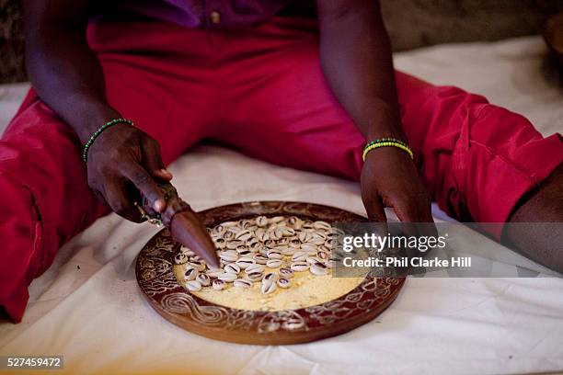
- the wooden divination tray near (258, 321) compared to the beaded bracelet near (386, 144), nearer: the wooden divination tray
- d(the carved horn tapper near (181, 223), the wooden divination tray near (258, 321)): 0.17 m
- camera range to the point at (118, 68): 1.89 m
- measured depth of the carved horn tapper near (181, 223): 1.44 m
- more distant: the point at (28, 157) or the point at (137, 56): the point at (137, 56)
- distance between the beaded bracelet near (386, 144) and the point at (137, 40): 0.55 m
- the point at (28, 157) to the point at (137, 56) straight line: 0.39 m
- depth to the point at (137, 40): 1.90 m
